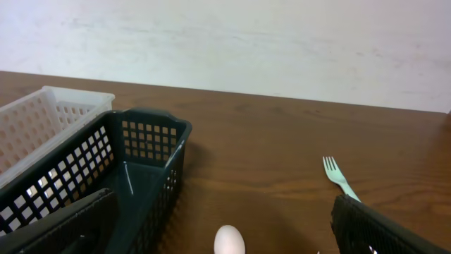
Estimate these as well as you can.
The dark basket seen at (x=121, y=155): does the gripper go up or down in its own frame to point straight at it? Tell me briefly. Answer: Move the gripper down.
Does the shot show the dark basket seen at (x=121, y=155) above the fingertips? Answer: Yes.
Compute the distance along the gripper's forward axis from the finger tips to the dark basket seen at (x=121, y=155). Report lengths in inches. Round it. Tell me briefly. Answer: Roughly 9 inches ahead of the tips.
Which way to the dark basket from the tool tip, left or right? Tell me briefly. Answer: Left, no doubt.
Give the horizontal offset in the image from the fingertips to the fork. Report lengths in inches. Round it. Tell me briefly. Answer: Looks like 7 inches right.
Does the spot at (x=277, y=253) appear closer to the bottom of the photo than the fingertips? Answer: Yes.
